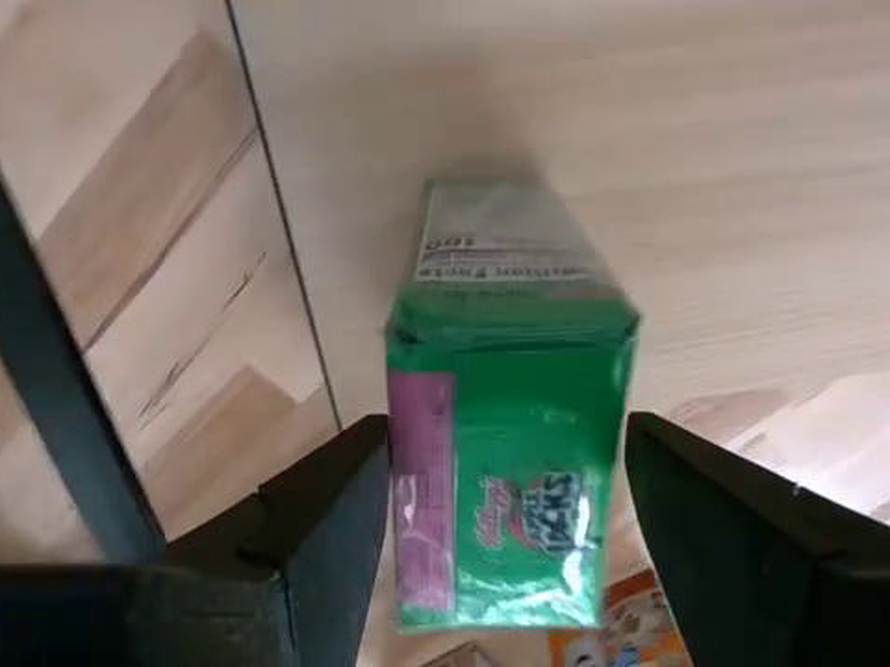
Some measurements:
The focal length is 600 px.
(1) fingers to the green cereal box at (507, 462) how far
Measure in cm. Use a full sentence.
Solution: The gap between the jaw tips and the green cereal box is about 0.7 cm.
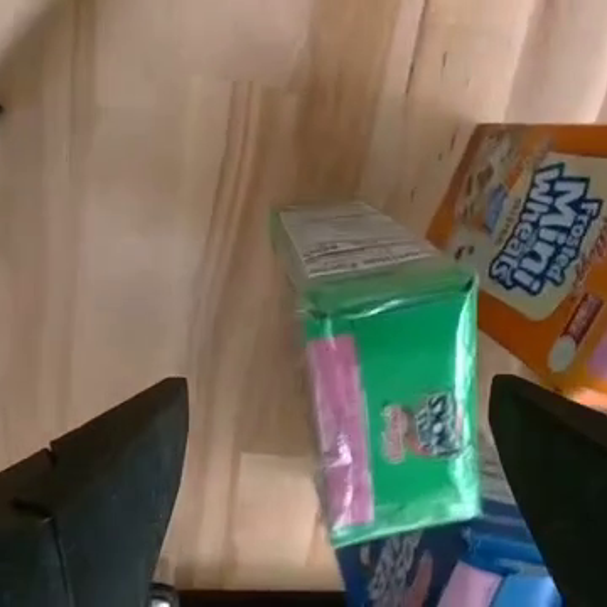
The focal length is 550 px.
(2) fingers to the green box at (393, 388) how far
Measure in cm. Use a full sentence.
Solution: The gap between the jaw tips and the green box at (393, 388) is about 1.9 cm.
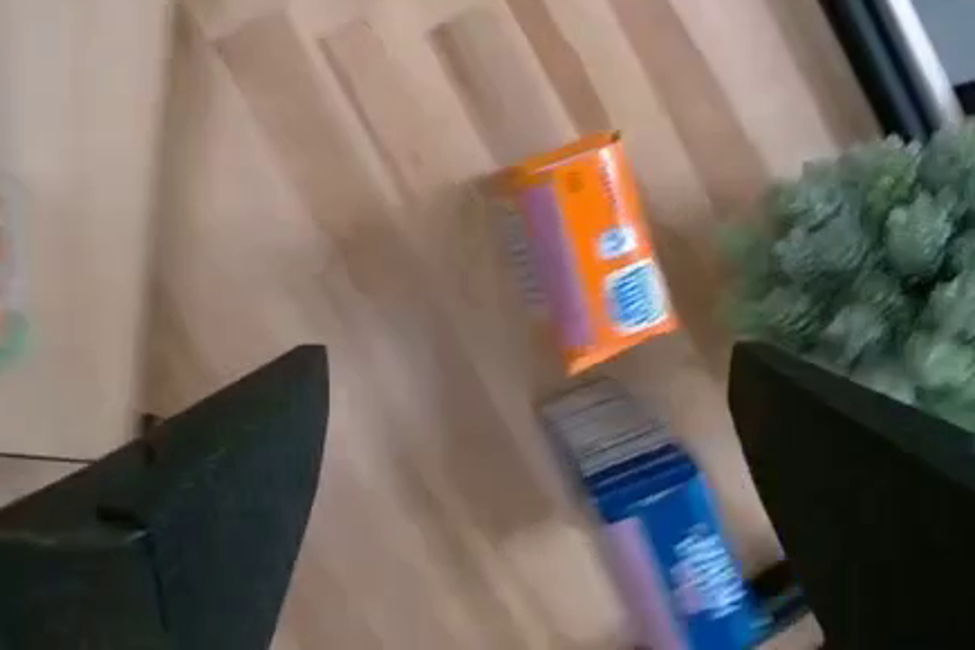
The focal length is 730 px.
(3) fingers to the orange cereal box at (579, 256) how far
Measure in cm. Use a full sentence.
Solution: The gap between the jaw tips and the orange cereal box at (579, 256) is about 13.3 cm.
